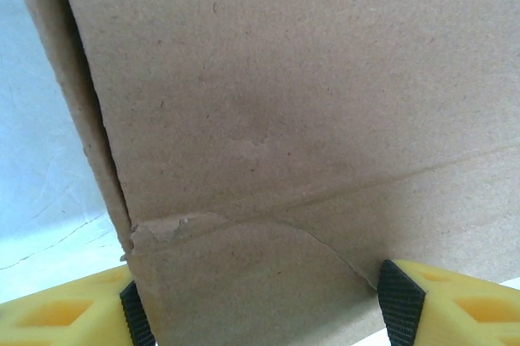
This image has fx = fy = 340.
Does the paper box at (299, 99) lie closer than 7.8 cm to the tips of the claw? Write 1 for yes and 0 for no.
1

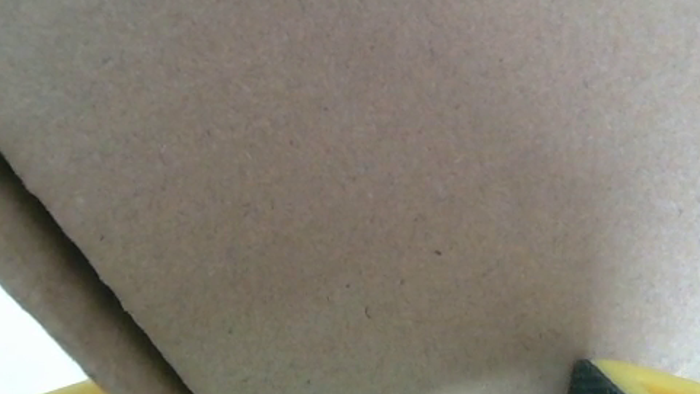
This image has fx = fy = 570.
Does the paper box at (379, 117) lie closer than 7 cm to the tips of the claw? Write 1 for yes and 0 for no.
1

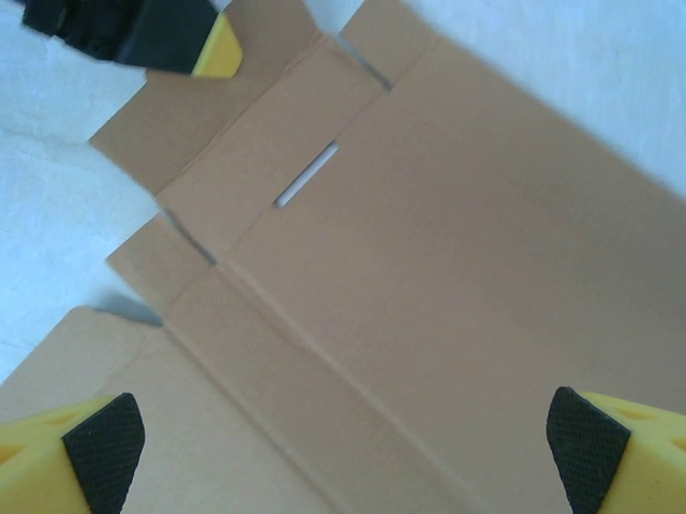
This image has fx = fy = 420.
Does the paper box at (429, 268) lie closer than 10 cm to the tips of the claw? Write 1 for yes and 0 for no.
0

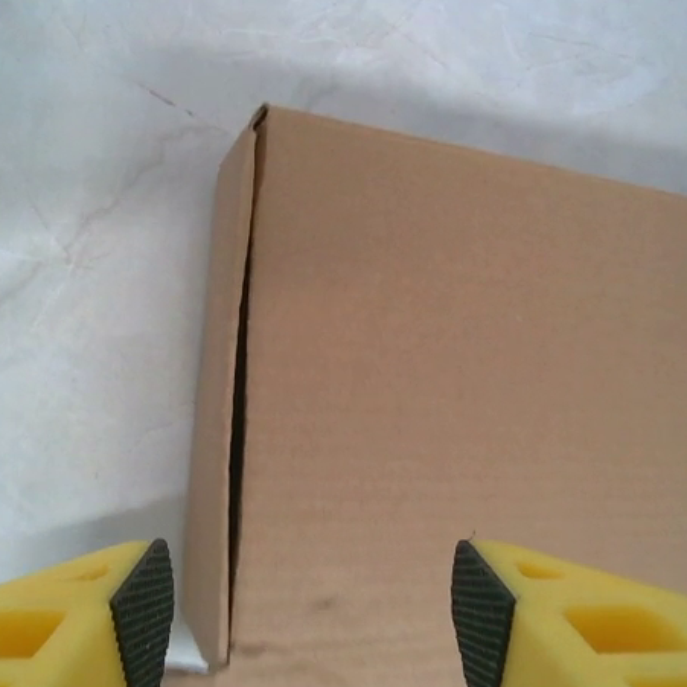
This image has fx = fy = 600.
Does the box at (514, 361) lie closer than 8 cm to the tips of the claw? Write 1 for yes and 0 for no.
0

